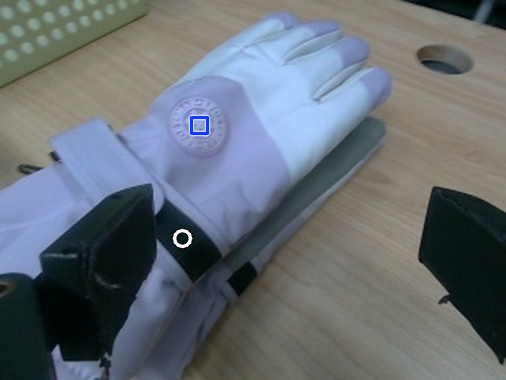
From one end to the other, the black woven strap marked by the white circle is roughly 3.1cm.
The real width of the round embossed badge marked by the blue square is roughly 2.7cm.
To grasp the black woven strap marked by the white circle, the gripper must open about 1.5cm.
